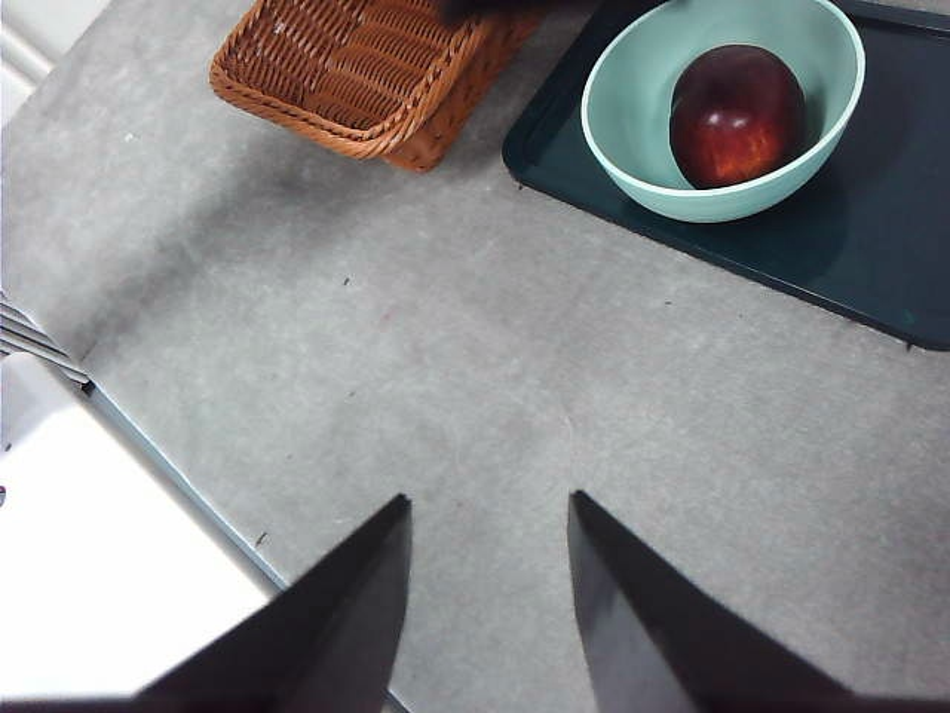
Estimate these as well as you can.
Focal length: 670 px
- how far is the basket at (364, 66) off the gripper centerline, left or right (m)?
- left: 0.086m
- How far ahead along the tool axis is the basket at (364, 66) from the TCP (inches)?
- about 16.2in
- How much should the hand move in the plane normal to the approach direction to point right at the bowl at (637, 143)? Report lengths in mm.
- right: 76mm, up: 49mm
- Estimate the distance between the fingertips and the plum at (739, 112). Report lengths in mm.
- about 239mm
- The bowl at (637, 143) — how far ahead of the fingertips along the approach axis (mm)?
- about 252mm
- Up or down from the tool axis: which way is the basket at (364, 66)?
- up
